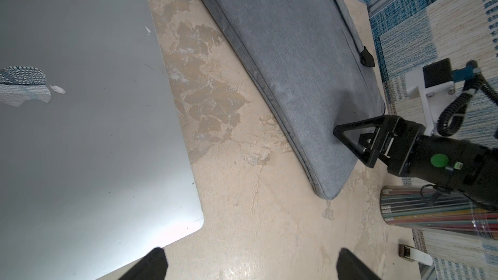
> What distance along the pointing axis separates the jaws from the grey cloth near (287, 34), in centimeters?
24.4 centimeters
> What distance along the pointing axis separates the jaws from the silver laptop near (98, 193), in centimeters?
6.0 centimeters
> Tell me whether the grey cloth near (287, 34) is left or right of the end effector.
Right
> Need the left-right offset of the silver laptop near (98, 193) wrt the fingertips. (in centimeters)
13.0 centimeters to the left
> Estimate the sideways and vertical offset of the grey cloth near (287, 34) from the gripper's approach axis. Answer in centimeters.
4.6 centimeters to the right, 11.4 centimeters up
